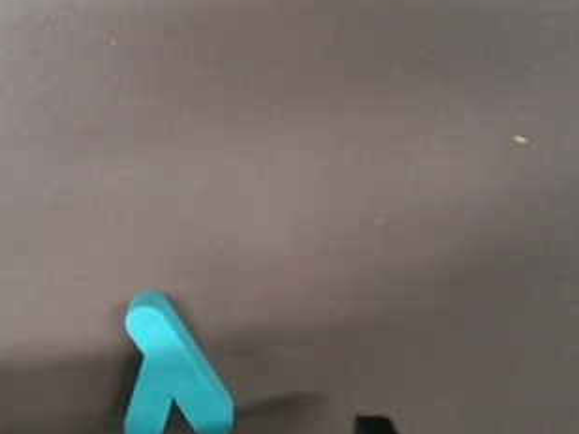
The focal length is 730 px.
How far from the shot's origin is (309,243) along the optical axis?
156 mm

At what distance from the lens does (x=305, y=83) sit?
14.5 cm

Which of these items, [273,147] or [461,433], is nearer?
[273,147]

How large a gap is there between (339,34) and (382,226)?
0.134ft

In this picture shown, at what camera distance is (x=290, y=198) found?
0.152 meters

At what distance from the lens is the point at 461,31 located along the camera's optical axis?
0.477 ft

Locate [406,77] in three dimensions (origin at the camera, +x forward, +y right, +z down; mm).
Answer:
(147, 23, -28)

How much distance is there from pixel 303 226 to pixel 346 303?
0.78 inches

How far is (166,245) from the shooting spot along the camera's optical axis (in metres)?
0.153

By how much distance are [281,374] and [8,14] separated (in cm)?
9.6

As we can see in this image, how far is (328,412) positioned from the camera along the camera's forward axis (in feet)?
0.552

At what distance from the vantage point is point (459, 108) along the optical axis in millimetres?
150

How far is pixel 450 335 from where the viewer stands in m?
0.165

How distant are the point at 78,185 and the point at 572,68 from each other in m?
0.102

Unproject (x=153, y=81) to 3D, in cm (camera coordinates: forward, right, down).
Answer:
(14.2, -2.7, -2.7)

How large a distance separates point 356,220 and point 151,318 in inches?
1.85

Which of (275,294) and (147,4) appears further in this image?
(275,294)

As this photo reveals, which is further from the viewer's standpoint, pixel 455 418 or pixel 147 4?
pixel 455 418

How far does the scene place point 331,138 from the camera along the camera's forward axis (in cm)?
14.9

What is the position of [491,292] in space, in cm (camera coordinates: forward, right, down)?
(16.3, 4.2, 1.6)

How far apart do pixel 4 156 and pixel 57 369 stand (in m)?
0.049
